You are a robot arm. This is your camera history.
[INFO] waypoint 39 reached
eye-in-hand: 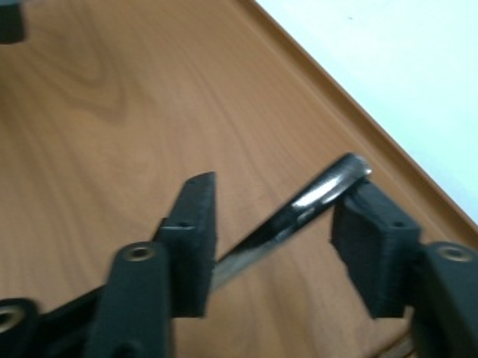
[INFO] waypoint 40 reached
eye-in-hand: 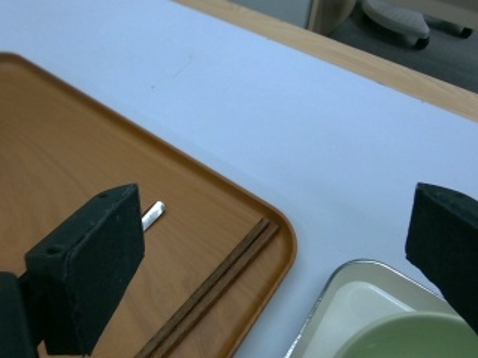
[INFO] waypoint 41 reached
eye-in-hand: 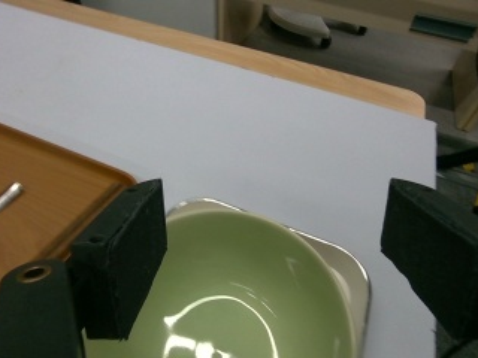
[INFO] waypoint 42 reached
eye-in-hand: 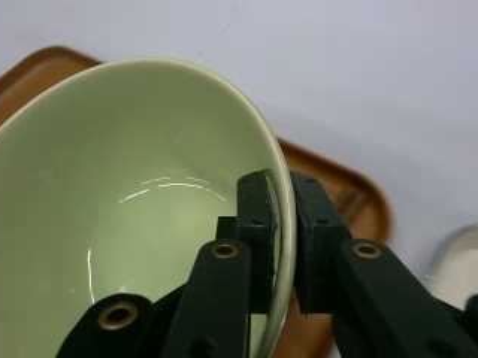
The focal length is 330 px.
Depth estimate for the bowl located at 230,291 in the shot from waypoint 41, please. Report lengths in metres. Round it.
0.20 m
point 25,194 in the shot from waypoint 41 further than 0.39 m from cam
no
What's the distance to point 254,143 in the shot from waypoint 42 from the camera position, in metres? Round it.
0.09 m
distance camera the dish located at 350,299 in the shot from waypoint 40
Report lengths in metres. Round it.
0.21 m
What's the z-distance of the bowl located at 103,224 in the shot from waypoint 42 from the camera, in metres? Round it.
0.13 m
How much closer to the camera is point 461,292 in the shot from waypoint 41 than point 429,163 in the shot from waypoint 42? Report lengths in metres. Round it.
0.14 m
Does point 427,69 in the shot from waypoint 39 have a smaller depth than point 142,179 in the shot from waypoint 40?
yes
